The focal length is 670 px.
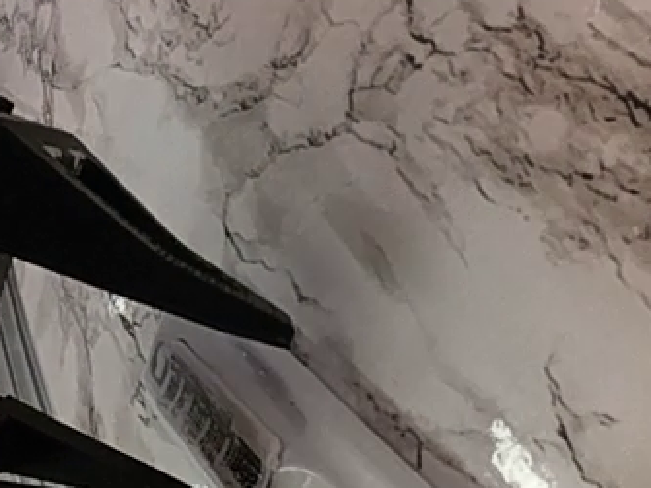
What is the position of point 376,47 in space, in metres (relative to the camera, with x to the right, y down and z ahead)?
(0.014, -0.056, 0.185)

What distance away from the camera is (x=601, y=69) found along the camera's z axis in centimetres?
13.5

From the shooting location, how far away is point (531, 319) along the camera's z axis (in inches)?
5.48

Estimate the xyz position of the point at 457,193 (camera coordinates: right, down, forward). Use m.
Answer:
(0.032, -0.012, 0.158)

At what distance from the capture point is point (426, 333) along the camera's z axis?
0.521 ft

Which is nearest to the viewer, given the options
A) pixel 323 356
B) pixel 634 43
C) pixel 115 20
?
pixel 634 43

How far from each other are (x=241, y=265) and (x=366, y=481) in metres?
0.09

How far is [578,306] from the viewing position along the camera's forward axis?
0.433ft

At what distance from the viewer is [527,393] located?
0.449 ft

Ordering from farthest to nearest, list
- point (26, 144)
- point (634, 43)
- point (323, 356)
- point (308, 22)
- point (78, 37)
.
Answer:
point (78, 37) > point (308, 22) > point (323, 356) > point (634, 43) > point (26, 144)

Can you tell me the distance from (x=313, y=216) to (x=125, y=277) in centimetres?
8.1

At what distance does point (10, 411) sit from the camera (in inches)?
6.25

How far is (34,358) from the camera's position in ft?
1.10

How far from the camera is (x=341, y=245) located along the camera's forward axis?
0.602 feet

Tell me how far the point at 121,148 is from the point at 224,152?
0.270 ft

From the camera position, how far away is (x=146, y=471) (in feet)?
0.52

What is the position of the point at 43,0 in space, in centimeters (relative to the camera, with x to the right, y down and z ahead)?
(-20.1, -17.6, 43.2)

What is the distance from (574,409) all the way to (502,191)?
2.02 inches

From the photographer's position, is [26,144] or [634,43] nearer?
[26,144]

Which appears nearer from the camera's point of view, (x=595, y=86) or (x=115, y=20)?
(x=595, y=86)

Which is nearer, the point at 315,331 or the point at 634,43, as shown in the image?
the point at 634,43

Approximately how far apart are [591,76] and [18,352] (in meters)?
0.34

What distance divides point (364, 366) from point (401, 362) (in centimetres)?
1.2
